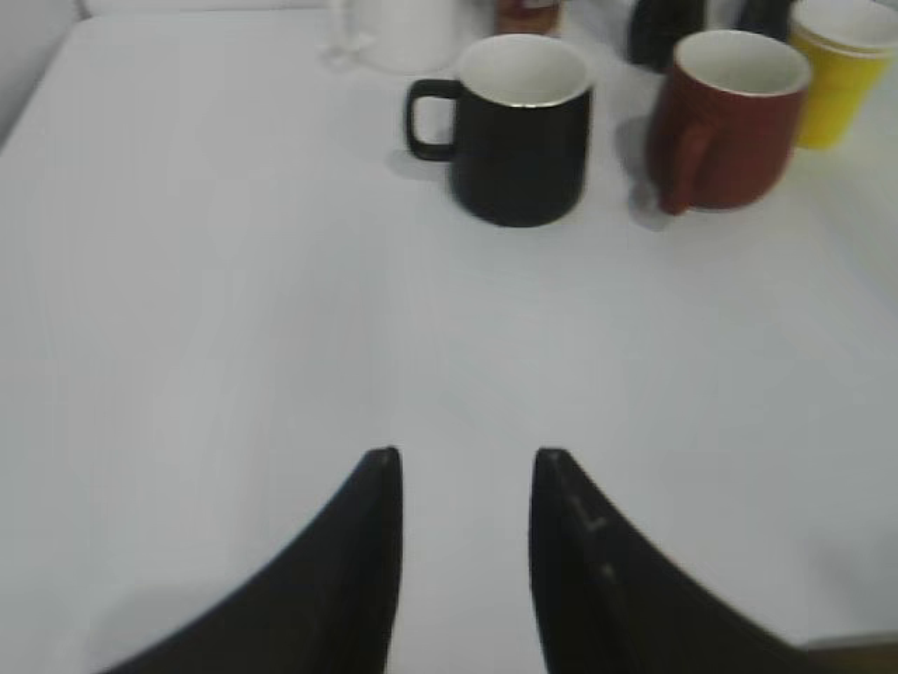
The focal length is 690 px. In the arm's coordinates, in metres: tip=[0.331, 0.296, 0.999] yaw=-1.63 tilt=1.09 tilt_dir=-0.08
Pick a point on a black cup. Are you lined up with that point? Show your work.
Black cup: pixel (517, 127)
Spot straight below the gripper: below the picture
Offset right in the picture ≈ 0.038 m
Offset up in the picture ≈ 0.278 m
Picture right, in the arm's axes = (cos(yaw), sin(yaw)) = (cos(-1.63), sin(-1.63)) = (-0.059, -0.998)
Picture up, in the arm's axes = (-sin(yaw), cos(yaw)) = (0.998, -0.059)
Move = offset right · picture right + offset up · picture up = 0.038 · (-0.059, -0.998) + 0.278 · (0.998, -0.059) = (0.275, -0.054) m
Target = tip + move = (0.331, 0.296) + (0.275, -0.054) = (0.606, 0.242) m
Length of the move = √(0.275² + (-0.054)²) = 0.280 m
Lined up (within 0.02 m)? 0.280 ≥ 0.02, so no
